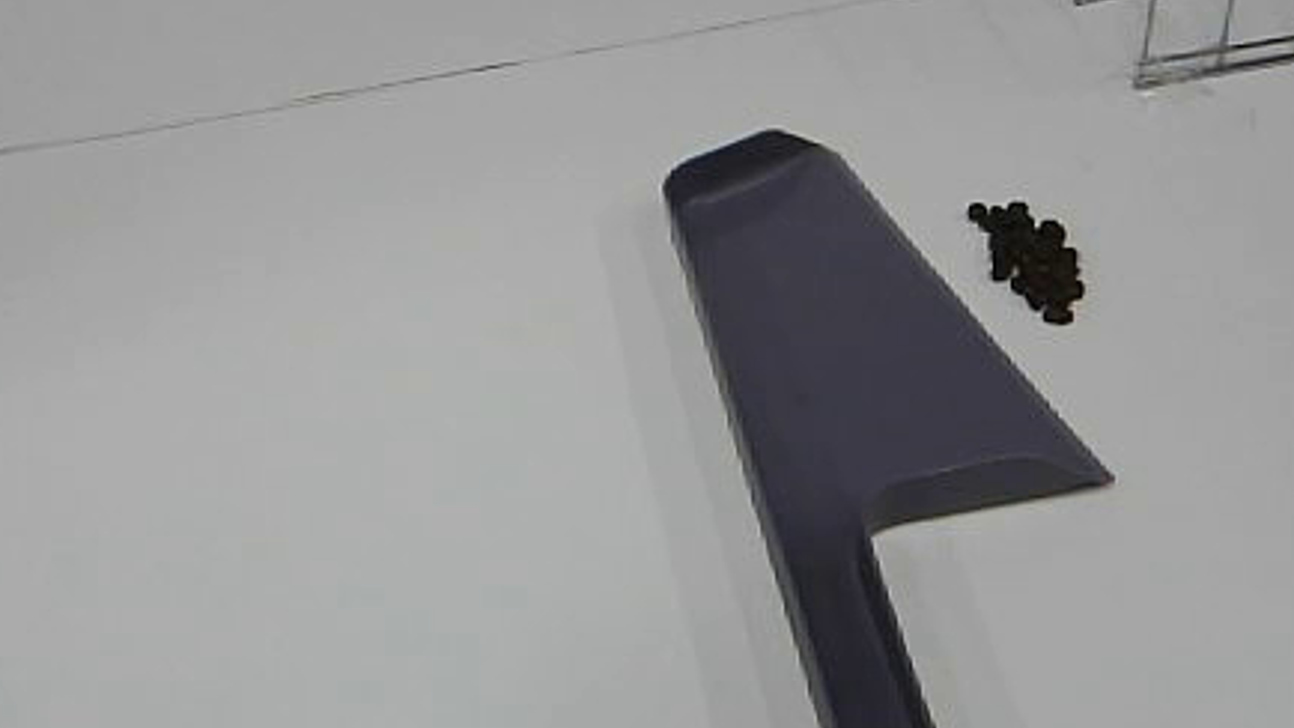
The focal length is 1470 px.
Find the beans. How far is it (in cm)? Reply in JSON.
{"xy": [1033, 255], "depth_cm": 56.3}
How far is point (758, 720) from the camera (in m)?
0.434
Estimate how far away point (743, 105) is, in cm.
64.5
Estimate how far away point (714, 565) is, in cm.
47.5
